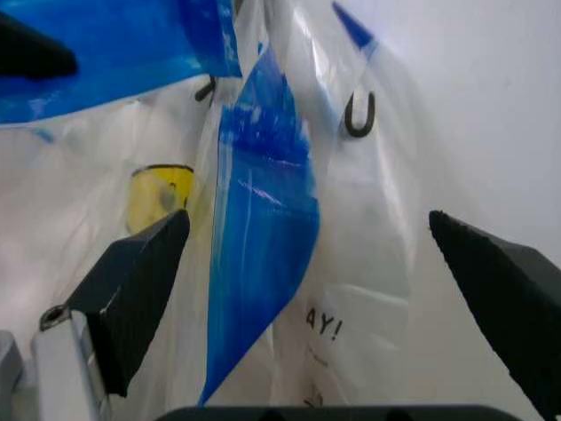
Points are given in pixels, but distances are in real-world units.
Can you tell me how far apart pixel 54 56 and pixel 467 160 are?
0.32 metres

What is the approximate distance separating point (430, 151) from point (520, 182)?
8.1cm

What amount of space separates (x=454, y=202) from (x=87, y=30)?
12.34 inches

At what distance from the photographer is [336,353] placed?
241 millimetres

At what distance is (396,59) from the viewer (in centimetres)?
27.5

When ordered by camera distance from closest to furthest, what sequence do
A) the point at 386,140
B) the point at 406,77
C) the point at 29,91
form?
the point at 29,91 → the point at 386,140 → the point at 406,77

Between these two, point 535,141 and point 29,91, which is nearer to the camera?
point 29,91

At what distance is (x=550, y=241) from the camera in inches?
10.79

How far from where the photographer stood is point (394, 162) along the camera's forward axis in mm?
226

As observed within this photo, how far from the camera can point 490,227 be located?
0.943 ft

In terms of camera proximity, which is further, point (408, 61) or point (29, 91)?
point (408, 61)

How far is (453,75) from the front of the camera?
0.26 metres

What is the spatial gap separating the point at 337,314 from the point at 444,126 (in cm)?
17.0

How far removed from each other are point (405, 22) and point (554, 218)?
194 mm

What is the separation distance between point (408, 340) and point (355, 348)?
45 millimetres

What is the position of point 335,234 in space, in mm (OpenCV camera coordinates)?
(45, 15, 242)

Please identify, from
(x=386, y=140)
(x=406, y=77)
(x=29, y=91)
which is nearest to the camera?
(x=29, y=91)

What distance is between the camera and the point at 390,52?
275 mm

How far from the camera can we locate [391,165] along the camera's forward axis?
0.738ft

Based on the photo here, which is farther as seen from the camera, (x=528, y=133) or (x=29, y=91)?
(x=528, y=133)

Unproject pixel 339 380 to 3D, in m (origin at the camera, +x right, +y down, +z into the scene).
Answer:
(0.049, 0.106, 0.240)

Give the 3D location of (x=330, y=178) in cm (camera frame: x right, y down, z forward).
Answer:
(4.1, -2.0, 23.9)

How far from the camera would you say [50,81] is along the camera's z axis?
10.8 cm
